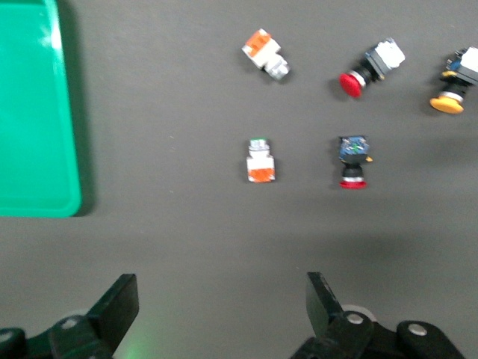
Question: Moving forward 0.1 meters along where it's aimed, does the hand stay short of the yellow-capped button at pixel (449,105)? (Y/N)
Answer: Y

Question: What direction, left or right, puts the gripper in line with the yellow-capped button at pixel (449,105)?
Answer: right

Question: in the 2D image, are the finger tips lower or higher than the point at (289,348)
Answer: higher

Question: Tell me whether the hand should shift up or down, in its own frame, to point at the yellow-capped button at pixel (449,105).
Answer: up

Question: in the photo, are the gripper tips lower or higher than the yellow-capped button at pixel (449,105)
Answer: lower

